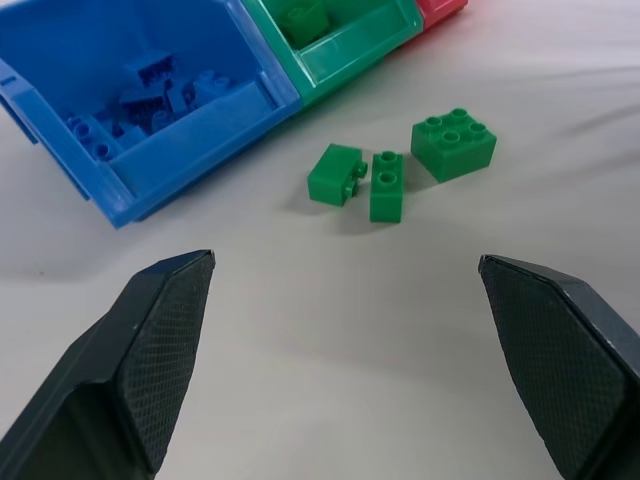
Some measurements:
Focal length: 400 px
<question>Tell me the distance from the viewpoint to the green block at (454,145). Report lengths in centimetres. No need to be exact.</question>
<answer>21</answer>
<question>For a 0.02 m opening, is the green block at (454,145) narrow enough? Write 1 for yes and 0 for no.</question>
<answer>0</answer>
